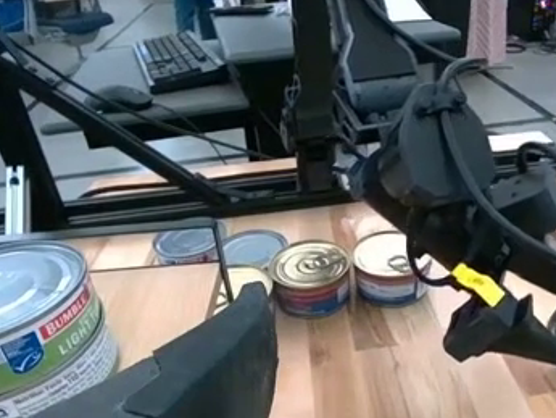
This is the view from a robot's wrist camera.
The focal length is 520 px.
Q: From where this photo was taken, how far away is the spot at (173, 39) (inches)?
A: 54.7 inches
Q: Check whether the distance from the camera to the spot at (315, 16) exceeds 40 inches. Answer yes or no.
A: no
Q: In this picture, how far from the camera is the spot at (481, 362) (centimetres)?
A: 44.8 centimetres
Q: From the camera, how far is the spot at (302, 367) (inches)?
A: 19.0 inches
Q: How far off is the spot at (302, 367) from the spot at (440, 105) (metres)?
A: 0.277 metres
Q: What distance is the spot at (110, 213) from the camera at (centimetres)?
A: 77.5 centimetres
